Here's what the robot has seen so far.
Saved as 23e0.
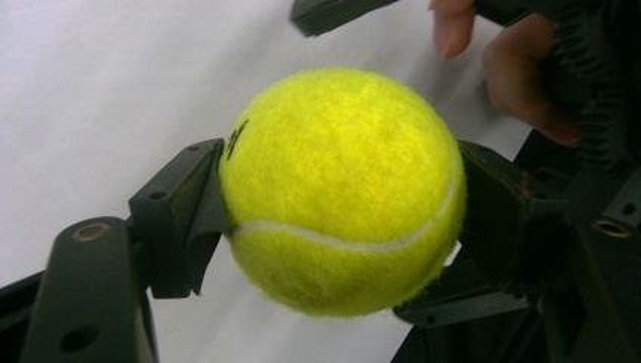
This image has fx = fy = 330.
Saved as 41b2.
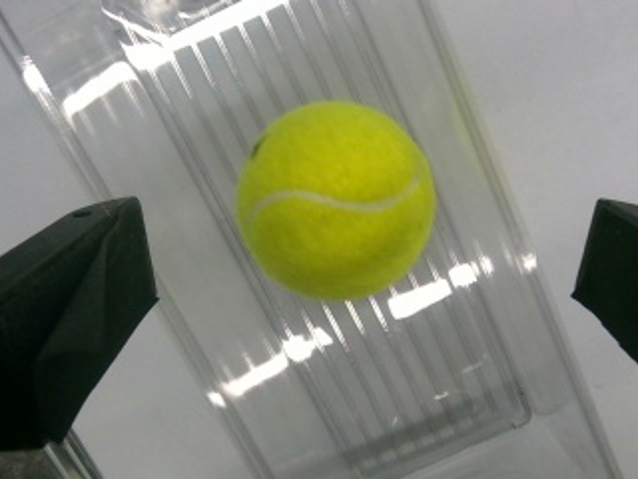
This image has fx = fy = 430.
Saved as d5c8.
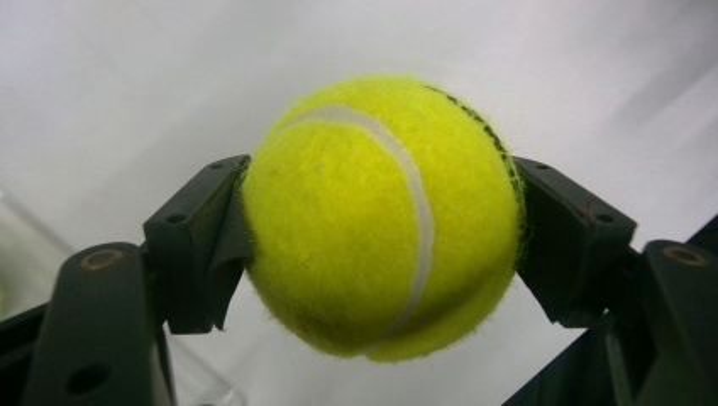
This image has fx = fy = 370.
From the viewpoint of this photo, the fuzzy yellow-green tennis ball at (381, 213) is 70 mm away.
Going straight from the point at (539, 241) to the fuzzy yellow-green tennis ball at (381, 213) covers 44 mm.
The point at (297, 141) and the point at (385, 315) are 41 mm apart.
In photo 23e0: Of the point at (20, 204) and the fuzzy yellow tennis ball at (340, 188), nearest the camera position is the fuzzy yellow tennis ball at (340, 188).
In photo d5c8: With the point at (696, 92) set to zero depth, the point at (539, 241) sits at -126 mm.
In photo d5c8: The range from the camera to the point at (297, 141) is 79 mm.
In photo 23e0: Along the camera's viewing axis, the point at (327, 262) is 64 mm out.
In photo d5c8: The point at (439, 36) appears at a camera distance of 192 mm.
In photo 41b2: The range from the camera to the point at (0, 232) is 195 mm.
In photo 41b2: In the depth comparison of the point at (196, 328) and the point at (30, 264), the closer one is the point at (30, 264).
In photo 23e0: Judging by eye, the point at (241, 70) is 164 mm from the camera.
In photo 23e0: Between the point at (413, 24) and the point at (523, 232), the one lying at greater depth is the point at (413, 24).
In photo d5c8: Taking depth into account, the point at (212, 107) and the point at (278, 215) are 131 mm apart.
